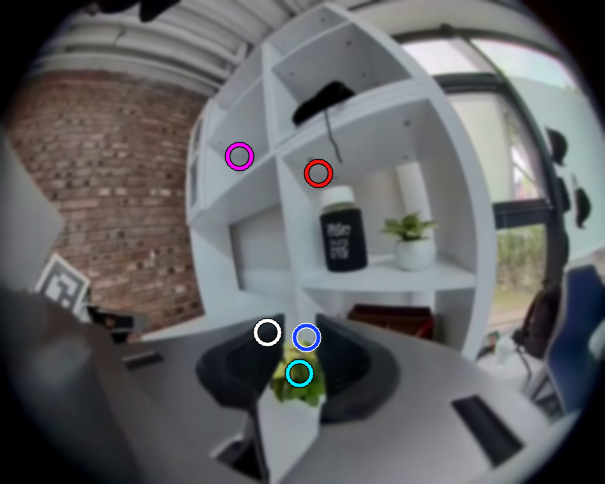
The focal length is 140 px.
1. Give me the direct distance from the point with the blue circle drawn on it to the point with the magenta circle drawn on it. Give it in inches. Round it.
About 31 inches.
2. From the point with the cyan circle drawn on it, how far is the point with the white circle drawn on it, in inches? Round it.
About 6 inches.
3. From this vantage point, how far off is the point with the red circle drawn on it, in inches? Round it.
About 12 inches.
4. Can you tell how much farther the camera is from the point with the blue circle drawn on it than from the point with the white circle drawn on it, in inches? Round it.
About 6 inches.
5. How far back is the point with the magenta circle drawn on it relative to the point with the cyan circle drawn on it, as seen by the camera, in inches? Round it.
About 18 inches.
